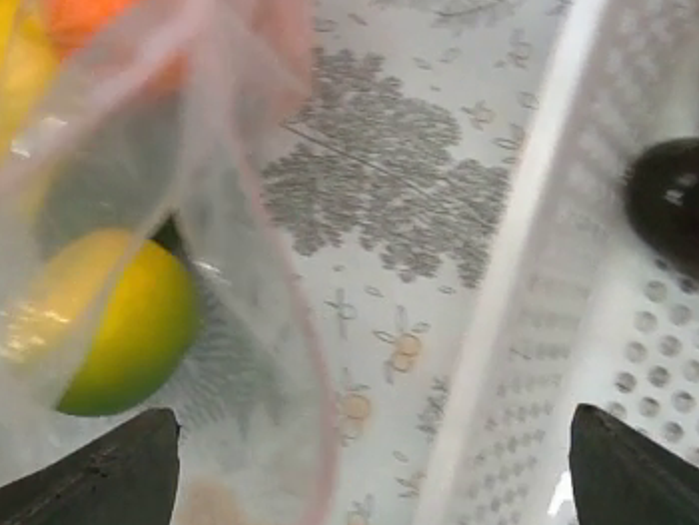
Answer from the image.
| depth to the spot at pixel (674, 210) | 24cm |
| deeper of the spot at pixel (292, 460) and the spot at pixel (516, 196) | The spot at pixel (292, 460) |
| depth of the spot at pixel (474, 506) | 25cm |
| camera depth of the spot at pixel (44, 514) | 9cm |
